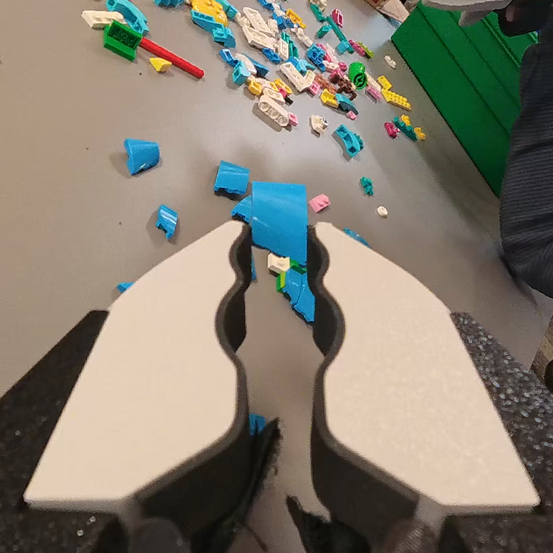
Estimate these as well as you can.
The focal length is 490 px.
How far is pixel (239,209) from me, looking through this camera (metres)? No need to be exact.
0.22 metres
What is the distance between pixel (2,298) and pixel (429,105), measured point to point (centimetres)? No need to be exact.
59 centimetres
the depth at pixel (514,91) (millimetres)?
563 millimetres
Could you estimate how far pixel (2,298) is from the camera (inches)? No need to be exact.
6 inches
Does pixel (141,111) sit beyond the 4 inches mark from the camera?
yes
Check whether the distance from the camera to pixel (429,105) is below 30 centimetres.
no
